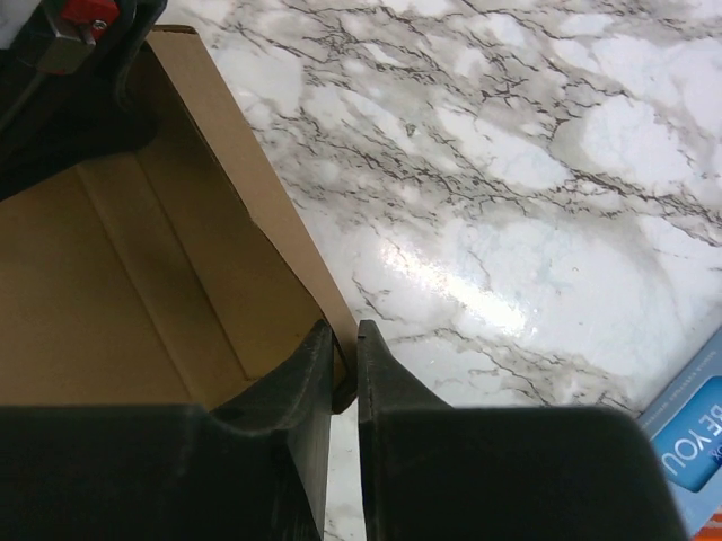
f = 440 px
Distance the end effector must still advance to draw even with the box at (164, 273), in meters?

Around 0.046 m to go.

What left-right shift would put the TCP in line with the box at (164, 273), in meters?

Best guess: 0.082 m left.

